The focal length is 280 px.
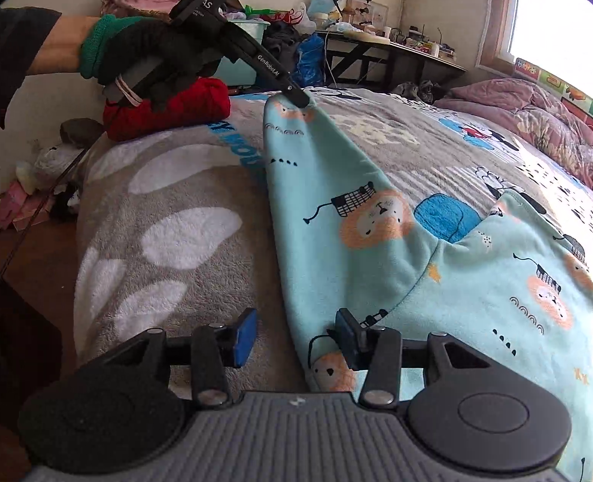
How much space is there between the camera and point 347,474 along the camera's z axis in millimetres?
35

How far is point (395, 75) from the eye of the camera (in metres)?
1.79

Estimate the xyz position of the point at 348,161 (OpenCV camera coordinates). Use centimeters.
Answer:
(4.9, -7.4, 25.6)

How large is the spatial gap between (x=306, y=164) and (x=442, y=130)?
48.4 centimetres

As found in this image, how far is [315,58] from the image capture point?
3.517 feet

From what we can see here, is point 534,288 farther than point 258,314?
Yes

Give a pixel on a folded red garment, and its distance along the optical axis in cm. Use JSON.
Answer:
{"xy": [174, 105], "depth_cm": 35.4}

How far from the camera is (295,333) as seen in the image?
14.9 centimetres

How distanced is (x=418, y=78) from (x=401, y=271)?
6.671 feet

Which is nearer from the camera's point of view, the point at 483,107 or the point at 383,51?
the point at 483,107

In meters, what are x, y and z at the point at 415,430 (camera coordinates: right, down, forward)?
(0.024, 0.038, 0.044)

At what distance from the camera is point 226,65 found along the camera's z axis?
92.8cm

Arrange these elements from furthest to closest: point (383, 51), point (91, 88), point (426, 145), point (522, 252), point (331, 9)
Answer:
point (383, 51) > point (331, 9) > point (91, 88) > point (426, 145) > point (522, 252)

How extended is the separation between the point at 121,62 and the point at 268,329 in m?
0.26

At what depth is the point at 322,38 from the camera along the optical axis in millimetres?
1029

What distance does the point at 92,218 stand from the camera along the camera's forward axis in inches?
8.35

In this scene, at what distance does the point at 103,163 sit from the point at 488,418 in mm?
399

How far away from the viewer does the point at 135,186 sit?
244 millimetres
